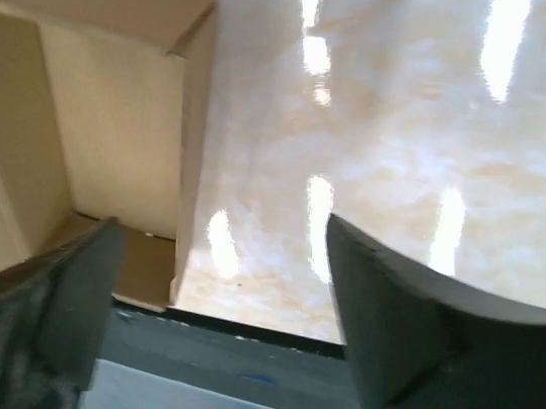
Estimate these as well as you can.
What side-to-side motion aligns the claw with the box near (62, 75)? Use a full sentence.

Seen from the wrist camera, the box is offset from the fingertips by 3.5 inches to the left.

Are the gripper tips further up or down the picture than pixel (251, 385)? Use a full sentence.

In the picture, the gripper tips appear further up.

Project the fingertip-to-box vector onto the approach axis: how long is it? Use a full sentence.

The fingertips would draw even with the box after a forward move of 3.7 inches.

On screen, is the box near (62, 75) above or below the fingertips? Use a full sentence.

The box near (62, 75) appears above the fingertips in the image.

